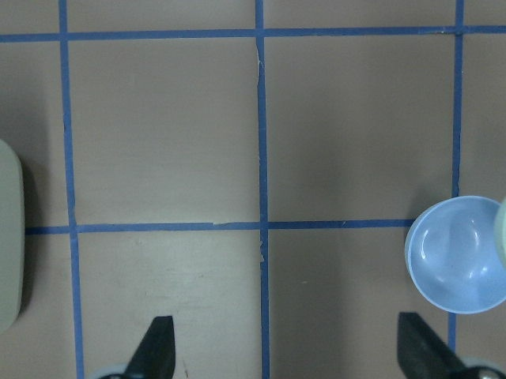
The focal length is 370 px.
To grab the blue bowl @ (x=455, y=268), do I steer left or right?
right
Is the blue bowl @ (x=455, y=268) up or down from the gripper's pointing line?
down
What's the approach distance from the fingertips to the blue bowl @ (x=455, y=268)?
0.289 m
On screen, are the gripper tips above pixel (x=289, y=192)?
no
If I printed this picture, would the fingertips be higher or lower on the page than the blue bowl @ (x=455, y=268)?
lower
